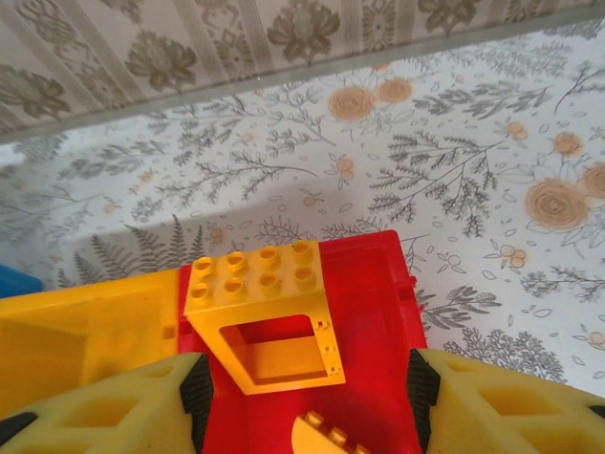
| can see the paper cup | No. |
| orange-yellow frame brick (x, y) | (263, 313) |
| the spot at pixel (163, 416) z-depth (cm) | 6.6 |
